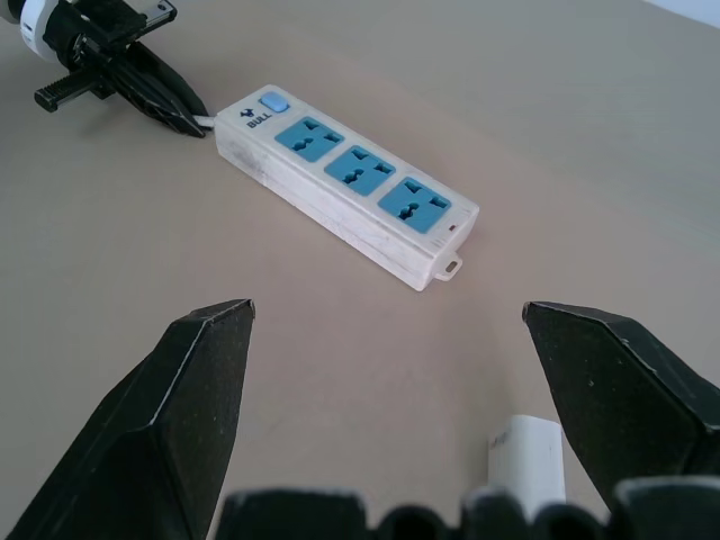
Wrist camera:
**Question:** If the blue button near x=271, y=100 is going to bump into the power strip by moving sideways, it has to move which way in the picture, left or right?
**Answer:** right

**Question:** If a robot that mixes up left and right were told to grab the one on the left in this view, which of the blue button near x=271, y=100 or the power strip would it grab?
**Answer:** the power strip

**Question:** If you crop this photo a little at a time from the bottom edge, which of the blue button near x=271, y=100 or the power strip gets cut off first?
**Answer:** the power strip

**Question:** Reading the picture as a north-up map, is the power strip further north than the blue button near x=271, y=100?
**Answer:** no

